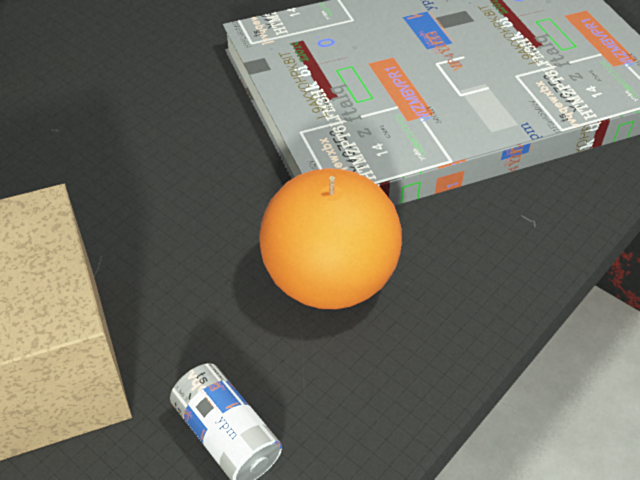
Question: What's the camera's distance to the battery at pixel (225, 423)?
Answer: approximately 14.4 inches

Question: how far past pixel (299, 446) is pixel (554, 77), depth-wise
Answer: approximately 5.4 inches

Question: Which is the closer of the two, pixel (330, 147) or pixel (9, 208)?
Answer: pixel (9, 208)

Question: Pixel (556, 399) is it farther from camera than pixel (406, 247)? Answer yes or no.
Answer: yes

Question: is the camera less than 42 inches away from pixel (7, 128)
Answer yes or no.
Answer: yes

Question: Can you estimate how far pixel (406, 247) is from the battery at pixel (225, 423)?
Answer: approximately 5.9 inches

